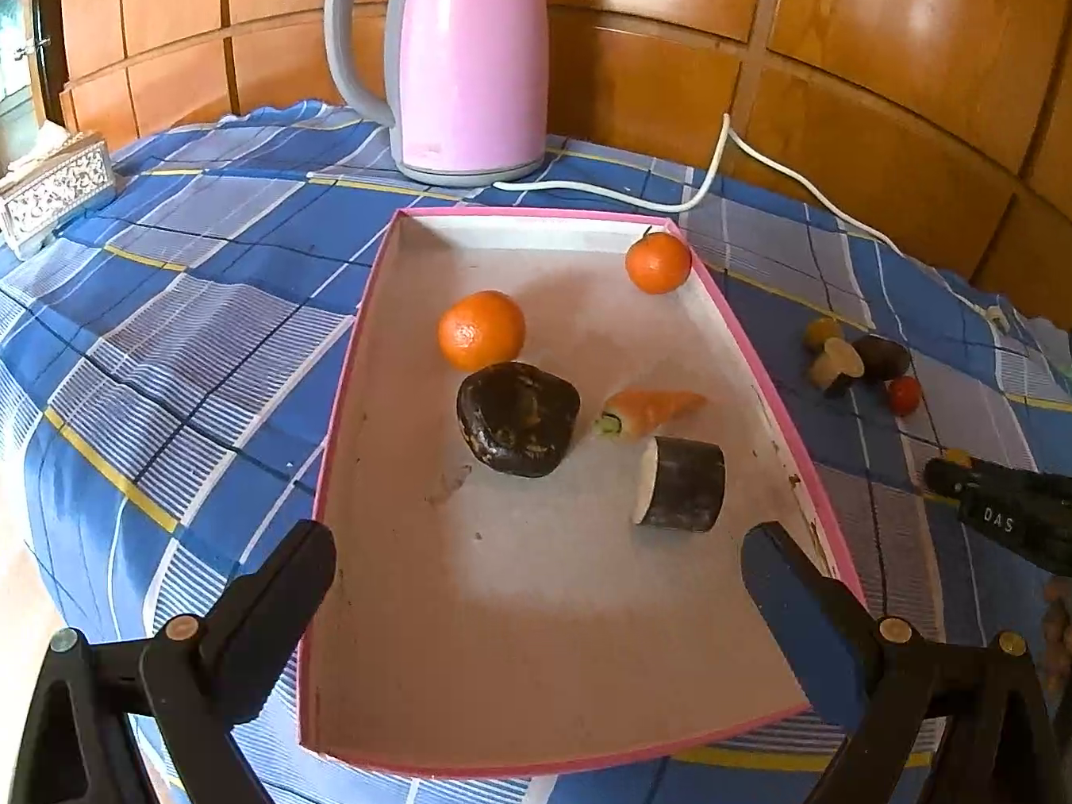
Question: Jaw opening for the dark lumpy fruit? (Unit: centimeters)
Answer: It measures about 4.6 cm.

Question: Camera-wise, the pink-rimmed white tray or the pink kettle, which is closer?
Answer: Going with the pink-rimmed white tray.

Question: Estimate, in the real 3D scene, the distance from the pink kettle seen at (469,48) to the pink-rimmed white tray seen at (350,382). (Unit: centimeters)
Answer: It comes to 28.2 cm.

Question: Need depth of the dark lumpy fruit from the camera. (Unit: centimeters)
Answer: That's 18.4 cm.

